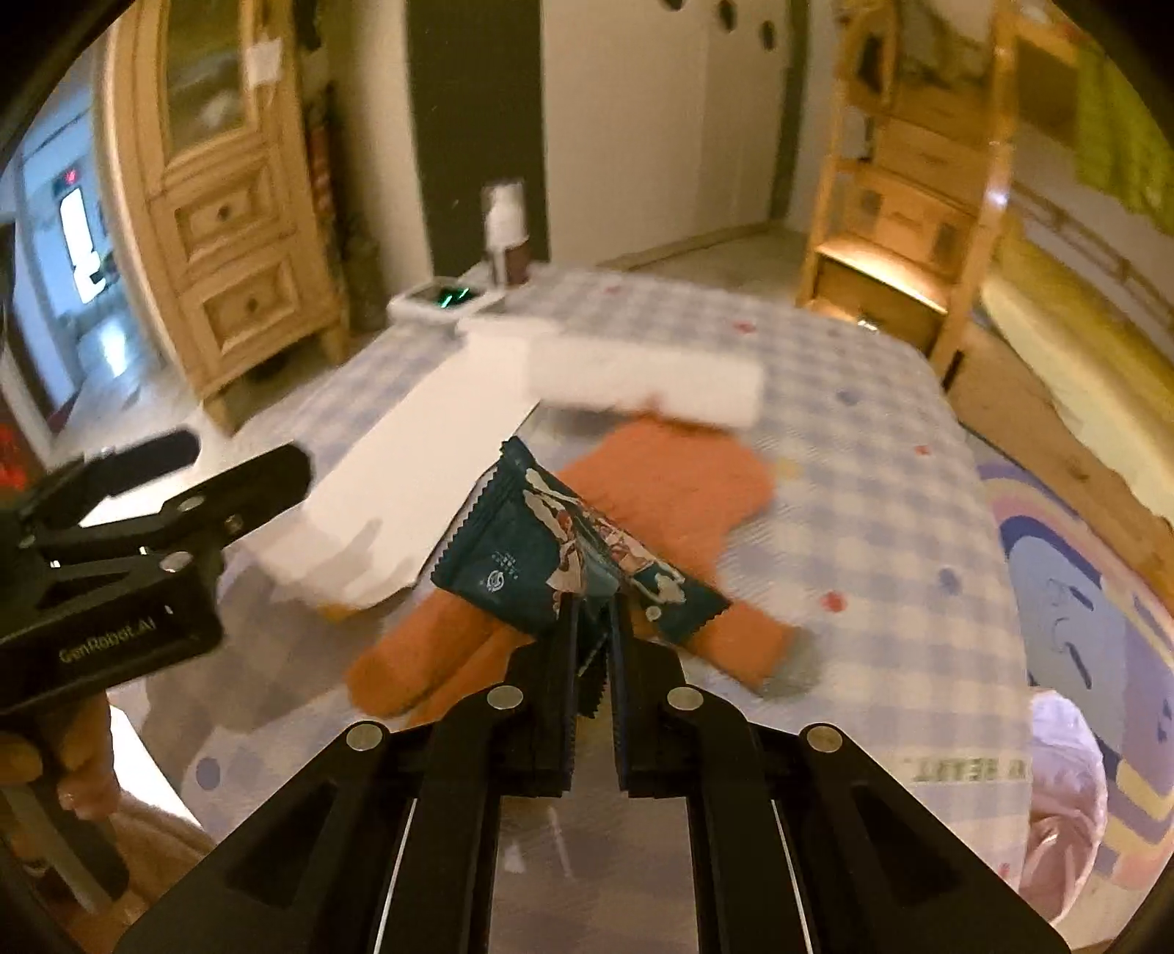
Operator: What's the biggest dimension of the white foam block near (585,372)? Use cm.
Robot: 10.0cm
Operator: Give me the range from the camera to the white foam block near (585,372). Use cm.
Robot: 18.6cm
